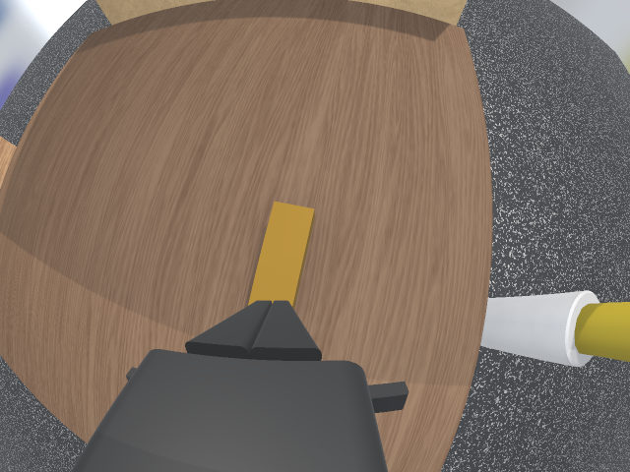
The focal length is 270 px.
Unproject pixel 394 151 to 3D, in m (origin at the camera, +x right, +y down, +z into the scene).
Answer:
(0.077, -0.082, 0.243)

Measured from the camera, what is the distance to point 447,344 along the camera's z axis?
201 millimetres

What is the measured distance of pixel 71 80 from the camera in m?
0.309

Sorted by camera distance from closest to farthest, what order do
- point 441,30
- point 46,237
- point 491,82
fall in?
1. point 46,237
2. point 441,30
3. point 491,82

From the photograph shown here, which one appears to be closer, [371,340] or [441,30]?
[371,340]

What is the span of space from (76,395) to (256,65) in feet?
1.536

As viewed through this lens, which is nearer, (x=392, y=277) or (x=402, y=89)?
(x=392, y=277)

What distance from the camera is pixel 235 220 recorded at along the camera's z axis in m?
0.230

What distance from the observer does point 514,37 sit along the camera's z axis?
124.5 cm

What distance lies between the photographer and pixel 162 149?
0.824 feet

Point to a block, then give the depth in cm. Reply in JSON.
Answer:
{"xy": [283, 254], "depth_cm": 20.1}

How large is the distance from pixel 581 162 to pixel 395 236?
1780 millimetres

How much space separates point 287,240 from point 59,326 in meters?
0.314

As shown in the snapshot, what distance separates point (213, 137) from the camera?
0.252 m

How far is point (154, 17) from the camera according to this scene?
33.3 cm

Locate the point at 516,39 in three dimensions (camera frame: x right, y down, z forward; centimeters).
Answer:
(157.4, -153.5, 124.0)

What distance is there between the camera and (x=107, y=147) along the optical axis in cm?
25.8

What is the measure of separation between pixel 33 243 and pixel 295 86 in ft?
1.406
